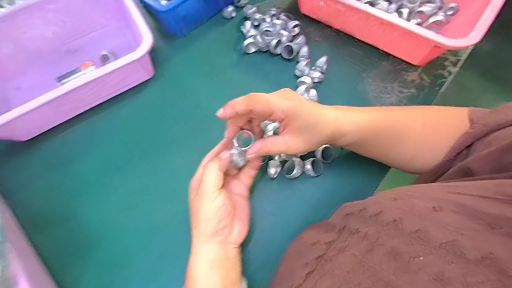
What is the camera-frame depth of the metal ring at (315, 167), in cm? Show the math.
Edges: (303, 167), (324, 167)
Physical size across the view: about 2.9 cm
Size in pixels = 324 - 303 = 21 px
Focal length: about 230 px
Distance from the camera = focal length * physical size / size in pixels = 230 * 2.9 / 21 = 31.8 cm
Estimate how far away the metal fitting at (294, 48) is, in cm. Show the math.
Edges: (281, 54), (305, 39)
Physical size across the view: about 5.1 cm
Size in pixels = sqrt((305 - 281)^2 + (54 - 39)^2) = 28 px
Distance from the camera = focal length * physical size / size in pixels = 230 * 5.1 / 28 = 41.9 cm
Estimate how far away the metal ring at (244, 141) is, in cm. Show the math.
Edges: (250, 131), (238, 147)
Physical size across the view: about 2.3 cm
Size in pixels = sqrt((250 - 238)^2 + (147 - 131)^2) = 20 px
Distance from the camera = focal length * physical size / size in pixels = 230 * 2.3 / 20 = 26.4 cm
